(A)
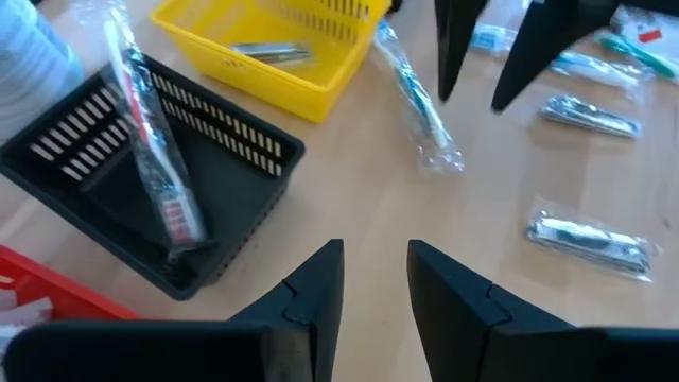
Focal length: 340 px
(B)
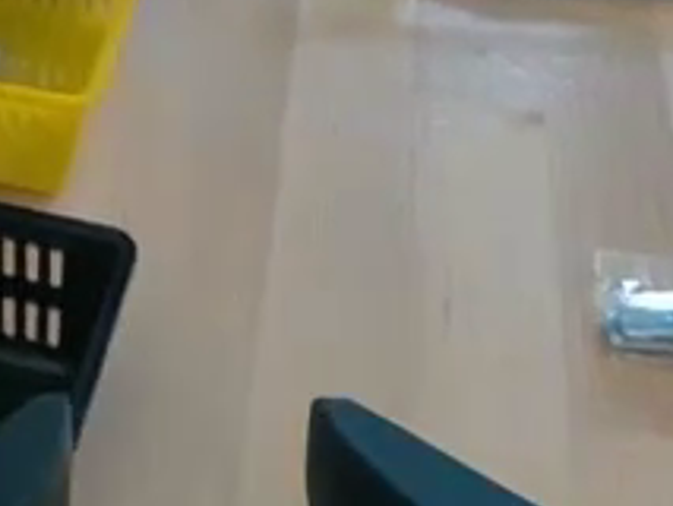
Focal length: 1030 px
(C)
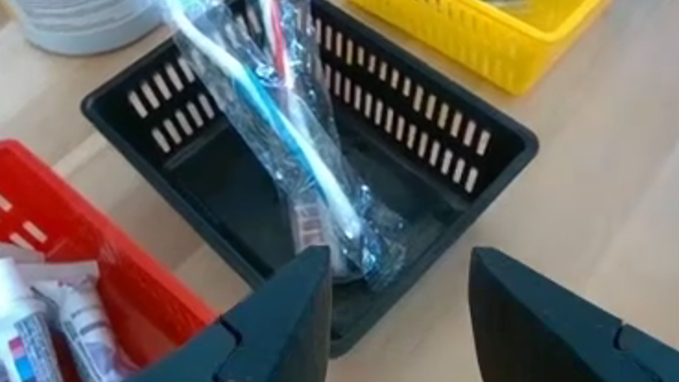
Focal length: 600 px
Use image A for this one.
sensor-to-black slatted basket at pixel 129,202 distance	24.8 centimeters
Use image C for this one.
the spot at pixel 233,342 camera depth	6.9 centimeters
